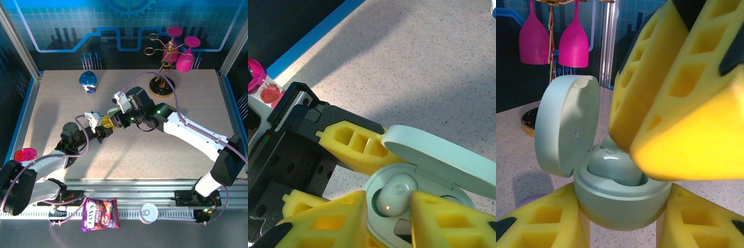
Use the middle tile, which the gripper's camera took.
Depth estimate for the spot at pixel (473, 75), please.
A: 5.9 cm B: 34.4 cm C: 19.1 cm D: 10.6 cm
B
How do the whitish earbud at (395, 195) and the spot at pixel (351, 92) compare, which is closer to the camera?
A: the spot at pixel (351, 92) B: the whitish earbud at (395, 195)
B
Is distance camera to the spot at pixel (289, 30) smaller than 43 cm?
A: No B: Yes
A
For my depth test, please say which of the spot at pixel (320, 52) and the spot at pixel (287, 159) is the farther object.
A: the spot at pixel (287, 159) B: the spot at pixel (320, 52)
B
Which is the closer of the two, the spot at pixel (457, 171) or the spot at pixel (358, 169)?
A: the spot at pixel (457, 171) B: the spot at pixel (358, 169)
A
